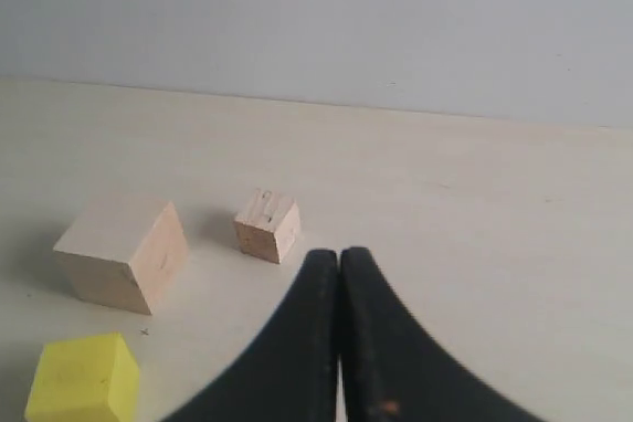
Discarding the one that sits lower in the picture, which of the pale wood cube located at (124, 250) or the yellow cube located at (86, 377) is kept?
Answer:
The pale wood cube
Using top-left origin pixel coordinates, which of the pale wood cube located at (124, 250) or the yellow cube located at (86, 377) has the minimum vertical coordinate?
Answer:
The pale wood cube
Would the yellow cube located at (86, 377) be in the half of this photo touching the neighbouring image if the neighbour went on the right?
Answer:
No
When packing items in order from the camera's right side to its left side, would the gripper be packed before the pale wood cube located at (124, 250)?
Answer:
Yes
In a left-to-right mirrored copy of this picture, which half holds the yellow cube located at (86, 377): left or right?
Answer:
Right
